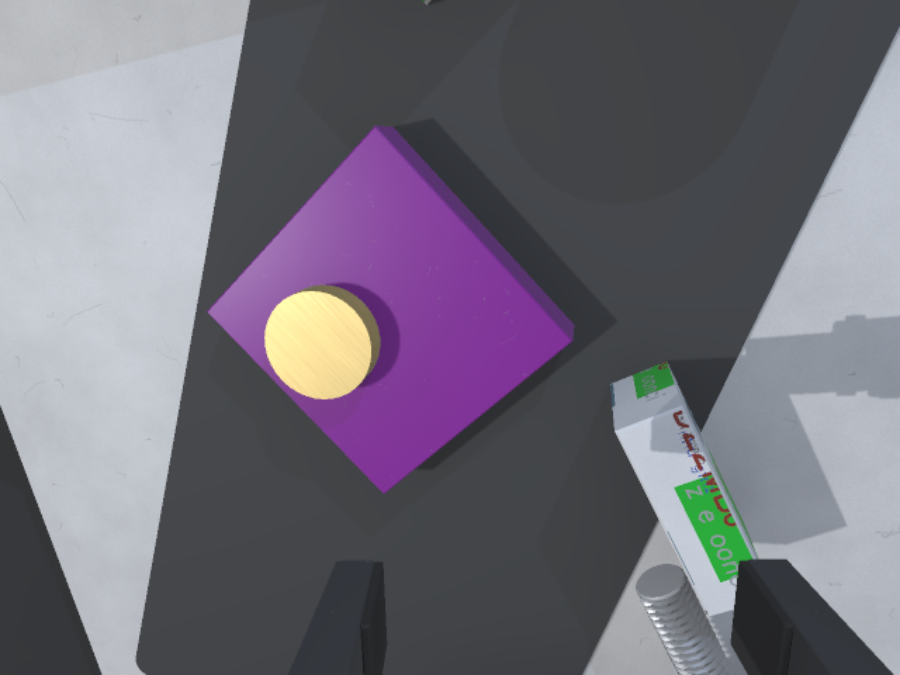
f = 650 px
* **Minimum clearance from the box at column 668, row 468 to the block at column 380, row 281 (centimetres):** 2.6
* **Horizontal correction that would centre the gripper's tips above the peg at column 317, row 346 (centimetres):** 9.3
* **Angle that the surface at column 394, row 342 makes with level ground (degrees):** 0
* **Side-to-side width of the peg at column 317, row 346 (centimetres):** 4.1
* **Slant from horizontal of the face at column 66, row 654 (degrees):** 90
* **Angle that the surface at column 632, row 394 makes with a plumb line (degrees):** 0
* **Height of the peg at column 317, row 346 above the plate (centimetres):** 1.1
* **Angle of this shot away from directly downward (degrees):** 20
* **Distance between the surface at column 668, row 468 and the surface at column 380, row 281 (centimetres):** 11.6
